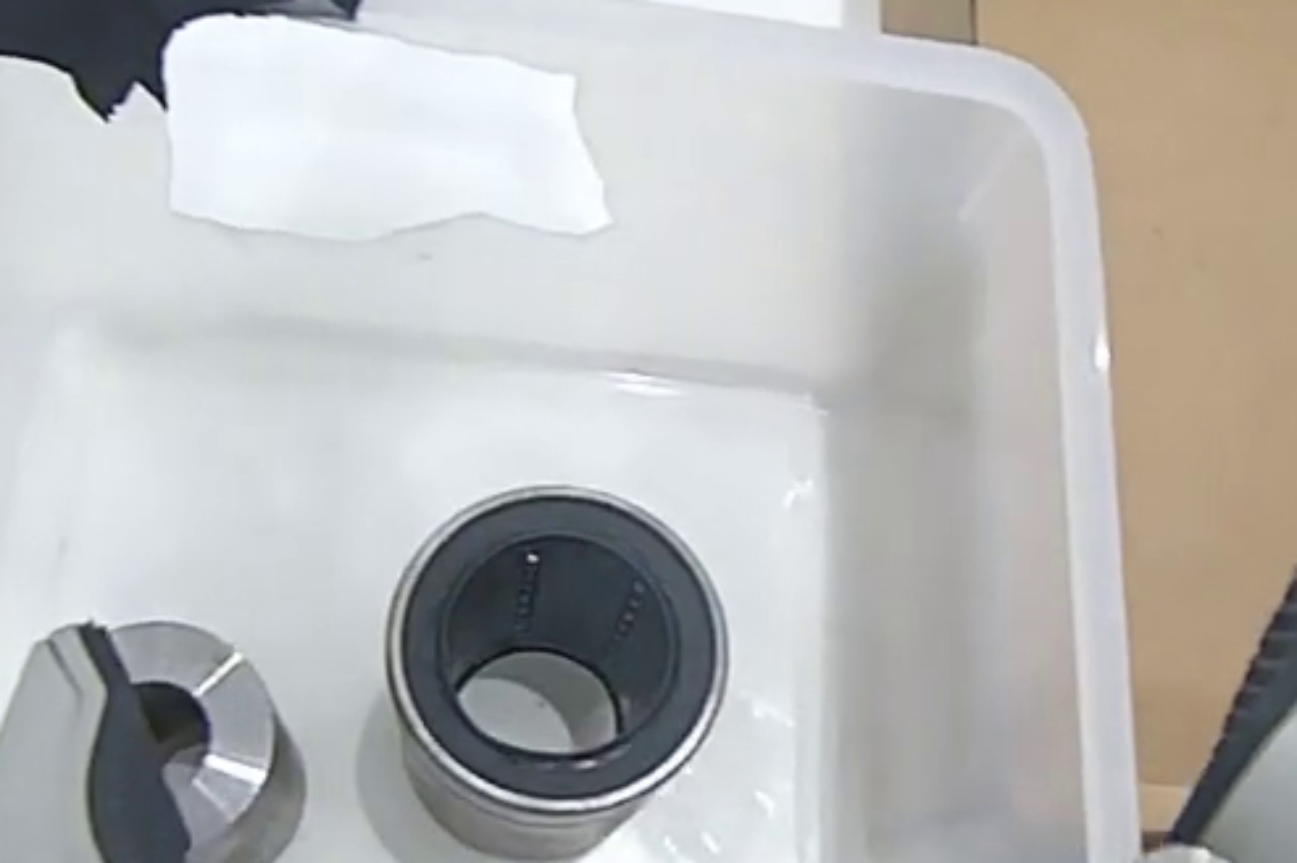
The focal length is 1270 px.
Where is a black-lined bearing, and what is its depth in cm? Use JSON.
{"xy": [582, 580], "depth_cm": 20.9}
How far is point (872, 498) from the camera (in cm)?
27.4
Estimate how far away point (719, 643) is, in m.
0.19
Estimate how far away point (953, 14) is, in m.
0.26
